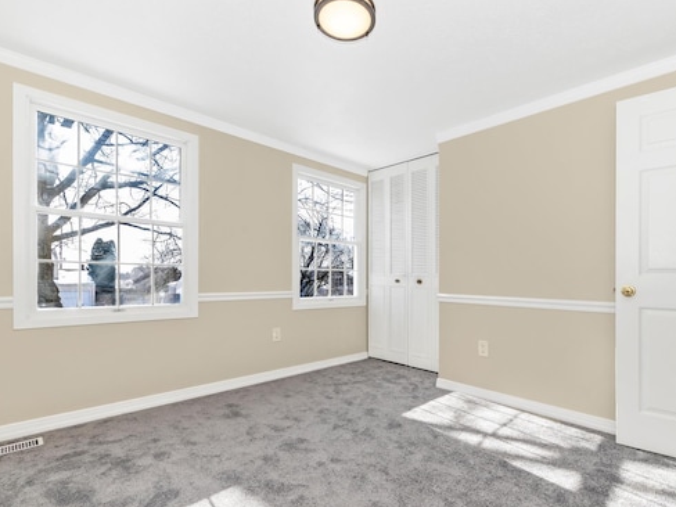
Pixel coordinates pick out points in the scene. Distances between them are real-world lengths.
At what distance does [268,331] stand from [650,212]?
3.34 m

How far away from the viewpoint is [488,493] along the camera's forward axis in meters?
1.67

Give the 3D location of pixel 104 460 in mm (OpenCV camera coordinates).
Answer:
(-1338, 1207, 2127)

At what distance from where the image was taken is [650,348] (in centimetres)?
212

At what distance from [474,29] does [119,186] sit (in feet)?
9.20

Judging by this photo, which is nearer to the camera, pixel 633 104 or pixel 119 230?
pixel 633 104

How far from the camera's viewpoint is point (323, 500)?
5.46 ft

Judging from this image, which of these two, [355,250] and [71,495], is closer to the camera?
[71,495]

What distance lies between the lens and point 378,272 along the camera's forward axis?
471 centimetres

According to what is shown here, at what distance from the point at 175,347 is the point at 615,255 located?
3.50 metres

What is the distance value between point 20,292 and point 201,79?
192 centimetres

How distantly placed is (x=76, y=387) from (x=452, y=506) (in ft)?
8.81

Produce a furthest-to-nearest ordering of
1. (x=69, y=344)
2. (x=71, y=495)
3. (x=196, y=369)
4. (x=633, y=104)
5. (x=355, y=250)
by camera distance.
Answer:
(x=355, y=250) → (x=196, y=369) → (x=69, y=344) → (x=633, y=104) → (x=71, y=495)

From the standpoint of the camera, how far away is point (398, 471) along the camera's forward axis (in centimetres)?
190

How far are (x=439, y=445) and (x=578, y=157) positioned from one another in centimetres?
231

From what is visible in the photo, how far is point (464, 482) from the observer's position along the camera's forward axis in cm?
178

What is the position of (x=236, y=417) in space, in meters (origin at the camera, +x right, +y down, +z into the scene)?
(-0.76, 1.26, 2.75)

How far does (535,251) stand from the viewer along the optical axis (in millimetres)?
2847

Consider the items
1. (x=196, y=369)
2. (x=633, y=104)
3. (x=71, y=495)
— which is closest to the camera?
(x=71, y=495)

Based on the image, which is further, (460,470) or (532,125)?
(532,125)

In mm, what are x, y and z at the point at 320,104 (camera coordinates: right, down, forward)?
(-124, -1222, 3162)

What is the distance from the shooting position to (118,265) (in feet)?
10.0

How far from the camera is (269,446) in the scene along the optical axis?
225 cm
